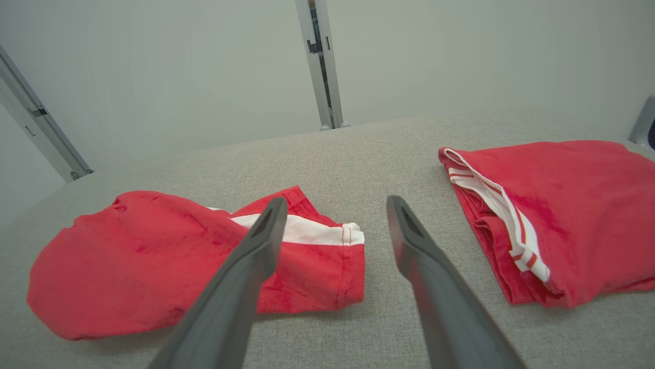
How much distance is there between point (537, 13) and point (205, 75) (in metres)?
0.969

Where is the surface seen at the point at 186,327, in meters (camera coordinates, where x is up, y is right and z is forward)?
(-0.033, -0.032, 0.057)

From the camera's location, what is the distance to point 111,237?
0.228 metres

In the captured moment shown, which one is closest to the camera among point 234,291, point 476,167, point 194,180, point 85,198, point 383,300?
point 234,291

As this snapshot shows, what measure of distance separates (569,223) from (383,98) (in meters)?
0.692

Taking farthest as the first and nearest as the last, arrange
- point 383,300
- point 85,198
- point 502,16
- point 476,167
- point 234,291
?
1. point 502,16
2. point 85,198
3. point 476,167
4. point 383,300
5. point 234,291

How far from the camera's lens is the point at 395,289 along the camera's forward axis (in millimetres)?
200

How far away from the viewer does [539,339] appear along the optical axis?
0.160m

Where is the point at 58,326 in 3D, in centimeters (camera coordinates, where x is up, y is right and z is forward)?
(-10.9, -20.3, 18.0)

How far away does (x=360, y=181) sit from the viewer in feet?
1.025

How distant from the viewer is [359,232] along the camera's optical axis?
197mm

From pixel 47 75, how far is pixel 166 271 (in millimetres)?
1109

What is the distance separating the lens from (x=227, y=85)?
815 millimetres

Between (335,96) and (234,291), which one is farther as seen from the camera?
(335,96)

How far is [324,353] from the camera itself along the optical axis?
0.178 meters

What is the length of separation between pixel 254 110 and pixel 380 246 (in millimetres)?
753

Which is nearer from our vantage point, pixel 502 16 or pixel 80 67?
pixel 502 16

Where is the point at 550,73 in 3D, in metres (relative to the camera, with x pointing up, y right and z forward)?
(0.325, 0.666, 0.718)

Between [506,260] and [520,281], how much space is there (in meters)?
0.017

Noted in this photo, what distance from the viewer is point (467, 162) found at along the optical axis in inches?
10.23

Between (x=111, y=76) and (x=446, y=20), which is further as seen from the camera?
(x=111, y=76)

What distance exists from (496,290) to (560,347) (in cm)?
4.8

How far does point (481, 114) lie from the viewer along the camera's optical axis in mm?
439
